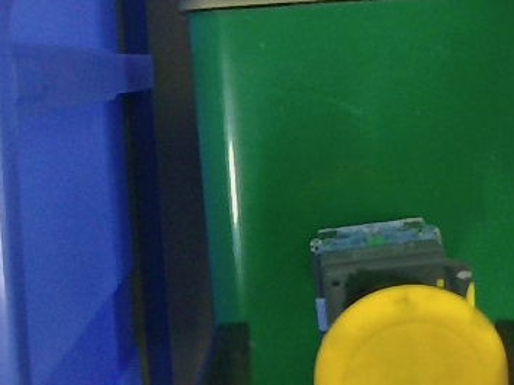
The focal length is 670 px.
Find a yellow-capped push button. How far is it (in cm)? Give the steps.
Pixel: (411, 362)
Edge pixels: (315, 374), (506, 374)
Size in pixels = 506 − 315 = 191 px
Physical size ≈ 4.0 cm
Distance = focal length × physical size ÷ size in pixels = 670 × 4.0 ÷ 191 = 14.0 cm
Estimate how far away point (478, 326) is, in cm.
14.3
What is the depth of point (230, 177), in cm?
19.8
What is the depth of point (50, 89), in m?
0.164
